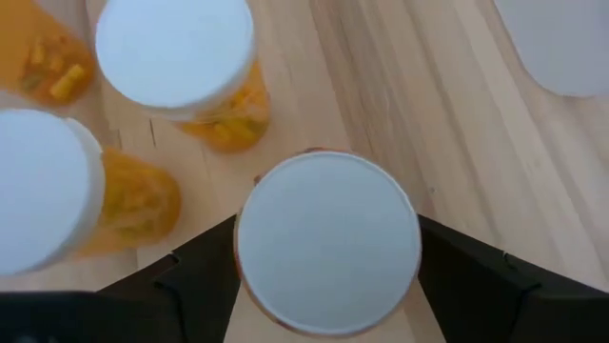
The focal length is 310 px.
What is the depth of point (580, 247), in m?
0.14
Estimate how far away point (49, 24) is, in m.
0.14
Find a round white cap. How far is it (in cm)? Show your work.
Location: (176, 44)
Opposite edges: (97, 54), (253, 54)
Size in pixels = 253 - 97 = 156 px
True size ≈ 4.4 cm
Distance = focal length · true size / size in pixels = 310 · 4.4 / 156 = 8.7 cm
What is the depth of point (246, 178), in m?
0.15
